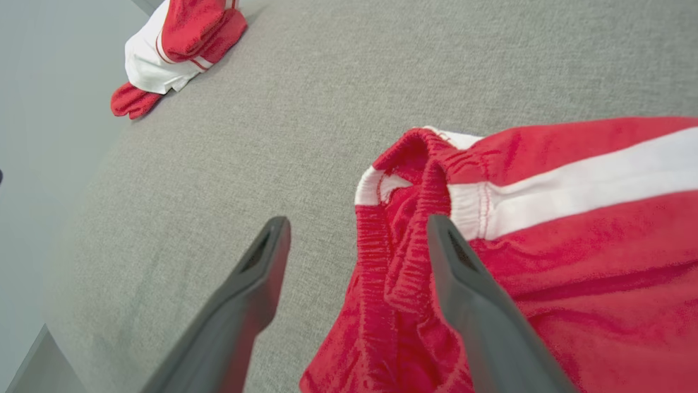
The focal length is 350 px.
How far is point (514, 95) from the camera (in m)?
0.192
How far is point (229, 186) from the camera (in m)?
0.282
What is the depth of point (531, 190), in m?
0.127
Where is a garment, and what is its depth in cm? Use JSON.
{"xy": [195, 26], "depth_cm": 36.9}
